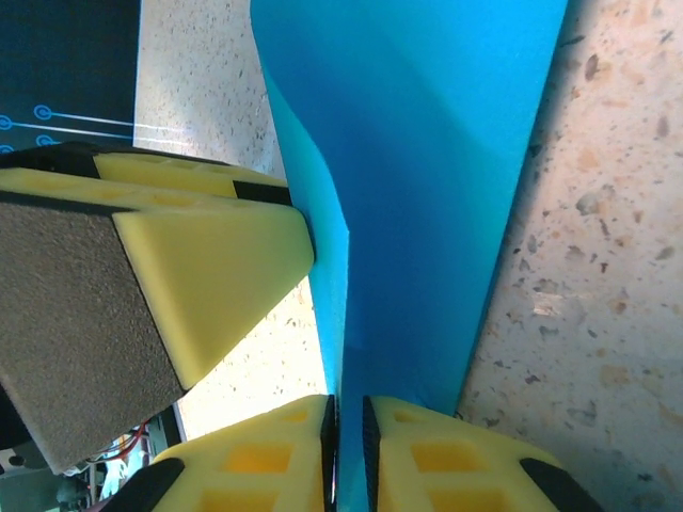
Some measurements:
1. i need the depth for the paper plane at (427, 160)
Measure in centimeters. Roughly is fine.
Approximately 9 cm
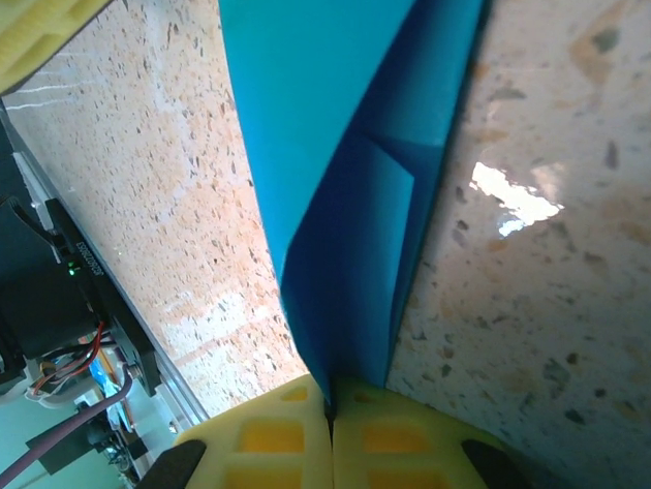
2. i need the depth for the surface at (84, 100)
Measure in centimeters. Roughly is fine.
Approximately 18 cm
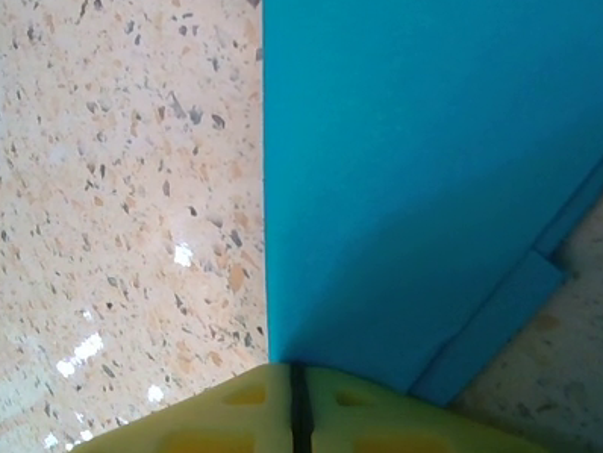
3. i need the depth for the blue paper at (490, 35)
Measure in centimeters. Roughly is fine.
Approximately 6 cm
